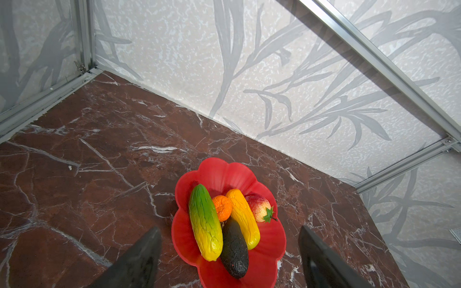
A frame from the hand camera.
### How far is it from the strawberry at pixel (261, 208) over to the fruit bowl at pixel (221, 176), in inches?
Just about 4.6 in.

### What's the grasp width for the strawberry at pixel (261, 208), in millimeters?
Roughly 44 mm.

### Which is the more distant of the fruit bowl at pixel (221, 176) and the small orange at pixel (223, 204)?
The farther one is the fruit bowl.

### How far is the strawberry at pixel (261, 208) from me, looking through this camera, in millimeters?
Approximately 360 mm.

